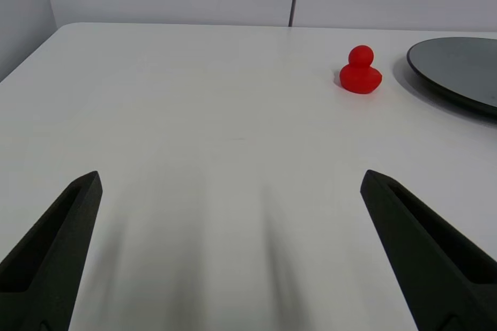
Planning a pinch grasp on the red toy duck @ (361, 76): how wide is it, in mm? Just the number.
41

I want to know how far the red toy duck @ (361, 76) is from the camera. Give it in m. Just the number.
0.381

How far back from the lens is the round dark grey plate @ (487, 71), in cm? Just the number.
42.4

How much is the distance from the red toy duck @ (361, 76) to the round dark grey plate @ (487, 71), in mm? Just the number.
183

